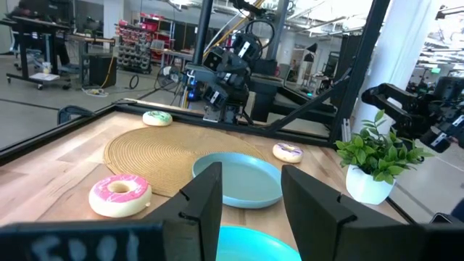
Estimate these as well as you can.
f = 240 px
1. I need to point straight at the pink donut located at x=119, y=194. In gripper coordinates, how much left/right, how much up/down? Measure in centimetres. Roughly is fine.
18 cm left and 15 cm down
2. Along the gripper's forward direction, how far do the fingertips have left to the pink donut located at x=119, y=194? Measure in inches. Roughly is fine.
Approx. 8 in
